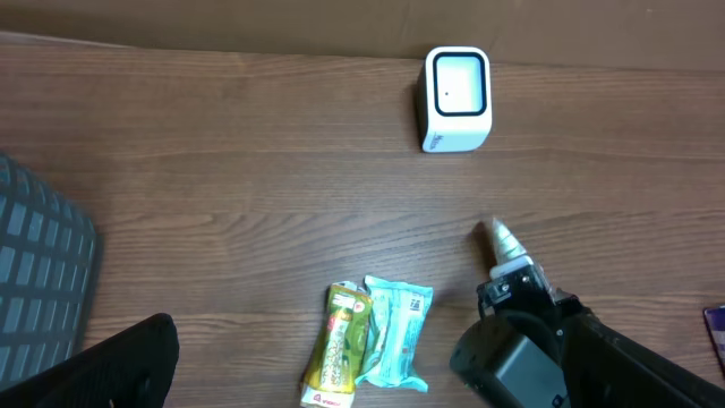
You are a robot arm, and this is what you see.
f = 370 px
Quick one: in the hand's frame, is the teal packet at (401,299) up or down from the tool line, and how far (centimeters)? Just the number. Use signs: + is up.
-22.8
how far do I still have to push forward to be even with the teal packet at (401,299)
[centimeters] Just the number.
28.1
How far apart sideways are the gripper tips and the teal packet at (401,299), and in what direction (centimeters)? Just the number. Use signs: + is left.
-4.4
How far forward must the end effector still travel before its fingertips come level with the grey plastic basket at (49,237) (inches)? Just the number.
8.3
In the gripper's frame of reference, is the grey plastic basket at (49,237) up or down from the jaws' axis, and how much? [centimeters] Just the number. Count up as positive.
-9.8
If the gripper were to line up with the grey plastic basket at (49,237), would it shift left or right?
left
